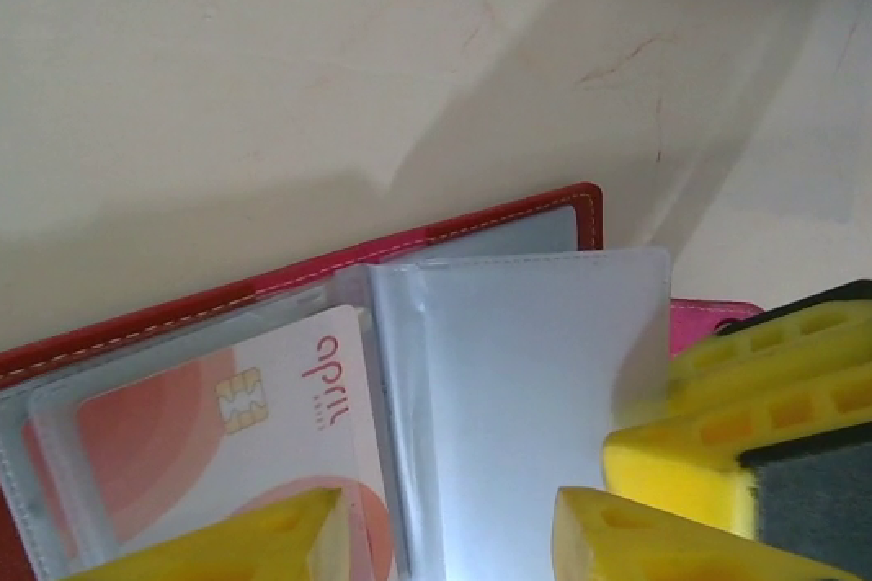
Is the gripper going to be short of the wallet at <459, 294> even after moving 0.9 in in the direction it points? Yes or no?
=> Yes.
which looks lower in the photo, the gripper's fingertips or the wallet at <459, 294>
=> The gripper's fingertips.
